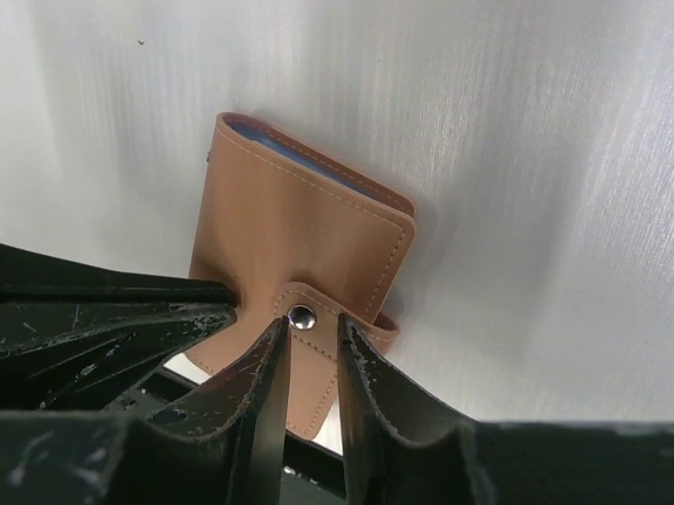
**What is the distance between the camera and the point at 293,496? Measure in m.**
0.214

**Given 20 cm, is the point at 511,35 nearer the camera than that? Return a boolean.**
true

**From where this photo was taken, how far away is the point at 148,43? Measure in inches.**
6.9

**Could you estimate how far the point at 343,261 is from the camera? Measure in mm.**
143

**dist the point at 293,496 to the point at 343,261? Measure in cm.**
13.6

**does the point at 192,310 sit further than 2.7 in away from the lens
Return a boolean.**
true

